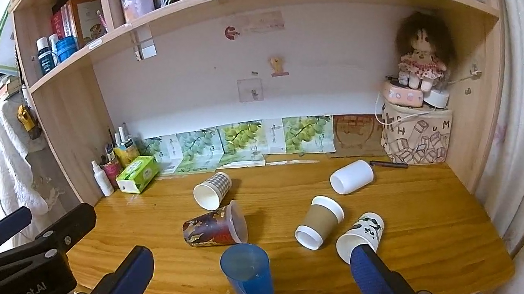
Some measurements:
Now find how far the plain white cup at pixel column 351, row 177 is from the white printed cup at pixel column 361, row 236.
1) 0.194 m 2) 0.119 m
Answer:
1) 0.194 m
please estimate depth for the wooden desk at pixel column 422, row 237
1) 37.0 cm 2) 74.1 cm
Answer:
1) 37.0 cm
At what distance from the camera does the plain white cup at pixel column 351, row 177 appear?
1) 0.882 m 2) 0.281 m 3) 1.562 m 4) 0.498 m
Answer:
4) 0.498 m
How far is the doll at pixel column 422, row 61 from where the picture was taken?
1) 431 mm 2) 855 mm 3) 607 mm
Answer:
1) 431 mm
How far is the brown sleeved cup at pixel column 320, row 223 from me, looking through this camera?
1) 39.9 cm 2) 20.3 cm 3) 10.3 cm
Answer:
1) 39.9 cm
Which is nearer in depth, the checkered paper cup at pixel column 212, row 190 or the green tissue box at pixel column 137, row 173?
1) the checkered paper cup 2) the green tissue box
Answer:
1) the checkered paper cup
